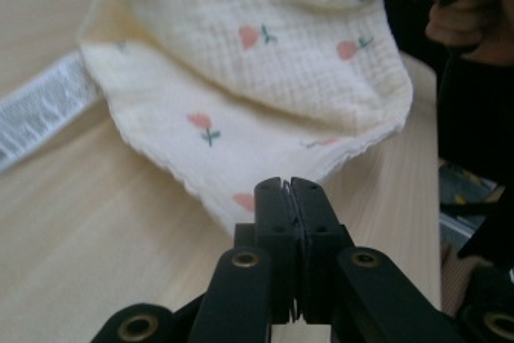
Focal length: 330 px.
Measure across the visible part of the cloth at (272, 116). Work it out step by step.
Actual span: about 17.0 cm
Opposite edges: (113, 116), (405, 116)
Span in pixels = 405 - 113 = 292 px
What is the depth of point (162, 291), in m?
0.148
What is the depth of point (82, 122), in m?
0.196
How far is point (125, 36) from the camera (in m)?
0.215
